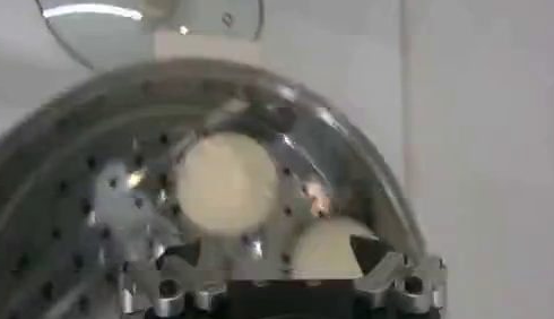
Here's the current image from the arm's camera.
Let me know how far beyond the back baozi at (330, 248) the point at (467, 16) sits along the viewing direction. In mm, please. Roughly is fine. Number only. 240
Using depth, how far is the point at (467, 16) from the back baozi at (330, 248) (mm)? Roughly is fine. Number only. 416
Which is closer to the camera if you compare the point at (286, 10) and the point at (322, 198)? point at (322, 198)
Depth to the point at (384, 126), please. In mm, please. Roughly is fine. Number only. 556
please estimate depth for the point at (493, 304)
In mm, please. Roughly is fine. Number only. 396
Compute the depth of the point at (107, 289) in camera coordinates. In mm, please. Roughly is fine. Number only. 243
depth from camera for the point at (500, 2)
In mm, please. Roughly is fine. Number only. 466
